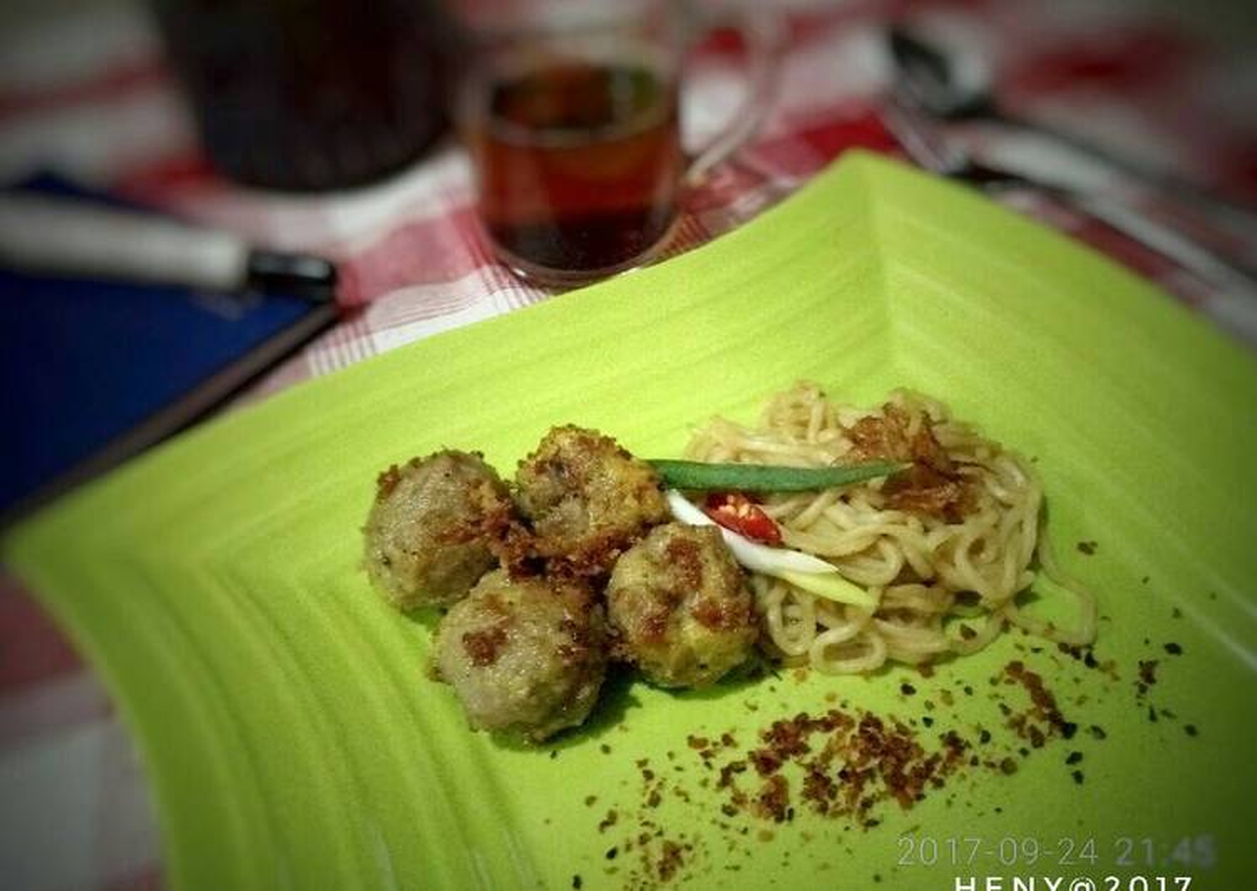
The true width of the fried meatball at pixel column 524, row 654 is 3.6 cm.
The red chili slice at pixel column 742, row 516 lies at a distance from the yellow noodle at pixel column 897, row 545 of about 3.7 cm.
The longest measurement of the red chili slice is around 2.0 cm.
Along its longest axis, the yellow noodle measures 10.4 cm.
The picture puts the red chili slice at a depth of 37.7 cm.
